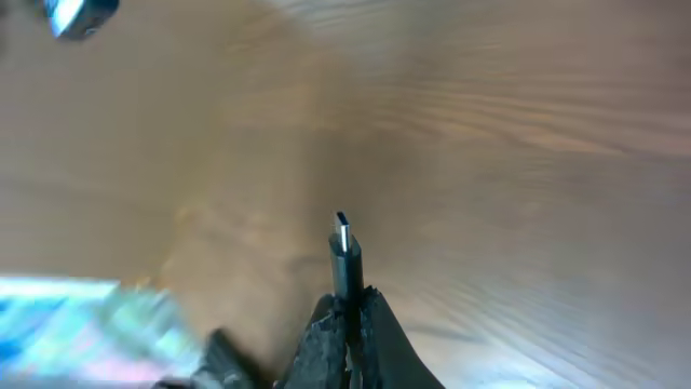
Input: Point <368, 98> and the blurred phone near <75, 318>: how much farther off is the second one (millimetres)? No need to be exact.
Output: 335
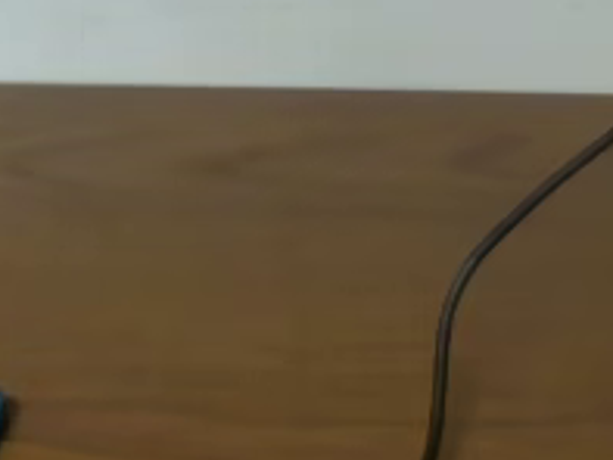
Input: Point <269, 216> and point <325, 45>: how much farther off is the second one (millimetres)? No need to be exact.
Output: 111
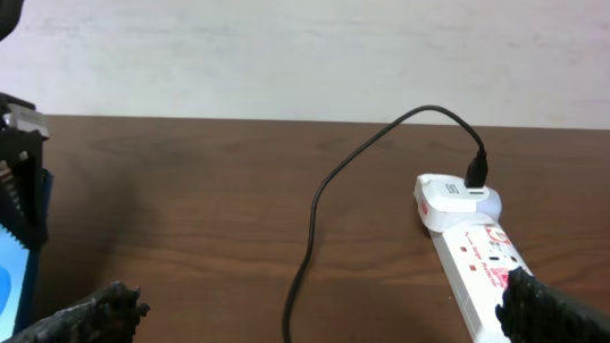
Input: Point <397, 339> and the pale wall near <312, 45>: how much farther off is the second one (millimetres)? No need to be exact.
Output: 284
